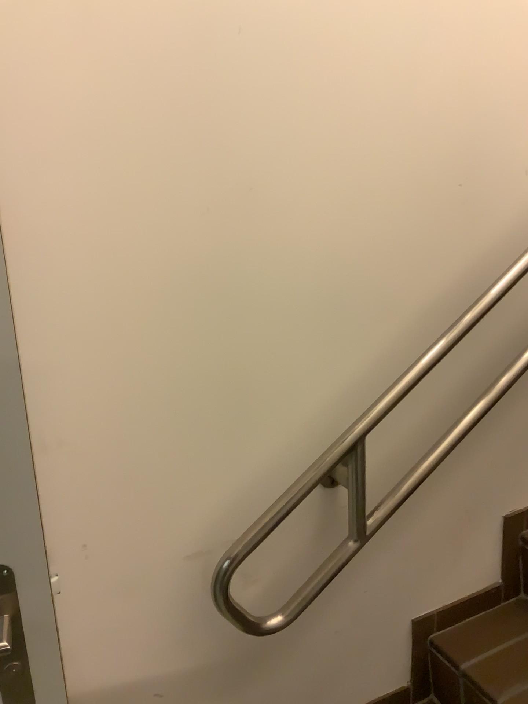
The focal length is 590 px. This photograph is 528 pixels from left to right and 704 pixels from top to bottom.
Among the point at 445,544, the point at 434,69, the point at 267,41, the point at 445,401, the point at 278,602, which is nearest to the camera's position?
the point at 267,41

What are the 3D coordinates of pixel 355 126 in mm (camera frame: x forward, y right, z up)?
(1035, 162, 383)

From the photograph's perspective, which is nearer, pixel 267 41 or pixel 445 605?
pixel 267 41

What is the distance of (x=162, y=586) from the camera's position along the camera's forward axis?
105 cm

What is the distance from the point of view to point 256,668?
1.17 metres

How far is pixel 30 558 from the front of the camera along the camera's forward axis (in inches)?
29.7

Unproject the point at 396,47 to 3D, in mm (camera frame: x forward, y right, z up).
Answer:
(1039, 235, 525)

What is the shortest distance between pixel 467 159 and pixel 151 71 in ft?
2.10

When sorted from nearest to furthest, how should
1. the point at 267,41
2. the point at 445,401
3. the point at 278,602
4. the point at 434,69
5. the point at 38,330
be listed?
the point at 38,330, the point at 267,41, the point at 434,69, the point at 278,602, the point at 445,401

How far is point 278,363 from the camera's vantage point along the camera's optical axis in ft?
3.49

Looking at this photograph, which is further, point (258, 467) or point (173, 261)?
point (258, 467)

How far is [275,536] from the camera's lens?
1142 mm

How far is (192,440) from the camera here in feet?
3.34

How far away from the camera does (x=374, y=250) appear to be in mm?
1106

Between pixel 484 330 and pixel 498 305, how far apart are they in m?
0.06

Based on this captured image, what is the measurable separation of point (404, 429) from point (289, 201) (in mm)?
537

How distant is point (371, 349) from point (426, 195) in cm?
31

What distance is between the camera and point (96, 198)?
0.87 meters

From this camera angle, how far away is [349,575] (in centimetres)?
123

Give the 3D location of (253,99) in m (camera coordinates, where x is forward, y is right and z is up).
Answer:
(0.94, -0.02, 0.39)

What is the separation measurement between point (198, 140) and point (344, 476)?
0.65 meters

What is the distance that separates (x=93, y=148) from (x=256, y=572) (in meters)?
0.81
